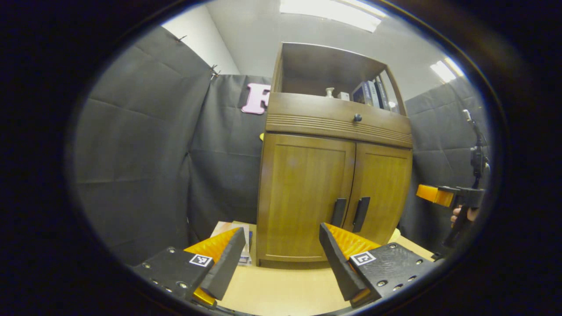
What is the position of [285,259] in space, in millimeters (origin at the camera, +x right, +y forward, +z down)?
(27, 476, 501)

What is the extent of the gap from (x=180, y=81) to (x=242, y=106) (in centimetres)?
61.2

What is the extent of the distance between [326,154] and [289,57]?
0.67 meters

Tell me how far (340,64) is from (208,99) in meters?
1.07

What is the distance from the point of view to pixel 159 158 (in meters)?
0.62

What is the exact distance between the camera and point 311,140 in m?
0.50

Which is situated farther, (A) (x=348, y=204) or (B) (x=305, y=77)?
(B) (x=305, y=77)

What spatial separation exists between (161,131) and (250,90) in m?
0.87

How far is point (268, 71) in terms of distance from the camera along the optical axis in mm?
1909

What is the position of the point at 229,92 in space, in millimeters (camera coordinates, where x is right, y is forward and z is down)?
(-459, 1087, -707)

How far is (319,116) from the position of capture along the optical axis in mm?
503

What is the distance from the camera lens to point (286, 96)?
0.51 metres

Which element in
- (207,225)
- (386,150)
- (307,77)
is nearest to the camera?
(386,150)

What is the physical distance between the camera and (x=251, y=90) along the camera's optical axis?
1135 millimetres

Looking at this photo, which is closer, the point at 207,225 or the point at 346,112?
the point at 346,112

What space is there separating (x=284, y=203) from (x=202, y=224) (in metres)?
0.90

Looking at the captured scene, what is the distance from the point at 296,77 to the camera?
80.4 centimetres

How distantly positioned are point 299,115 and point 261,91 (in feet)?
2.83

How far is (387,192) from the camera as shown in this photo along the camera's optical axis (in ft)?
1.51

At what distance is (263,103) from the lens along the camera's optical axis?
3.731ft

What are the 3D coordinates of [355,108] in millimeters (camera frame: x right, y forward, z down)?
(320, 492, -250)

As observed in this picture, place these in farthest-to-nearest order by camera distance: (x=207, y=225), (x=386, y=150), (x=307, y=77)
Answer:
(x=207, y=225) > (x=307, y=77) > (x=386, y=150)
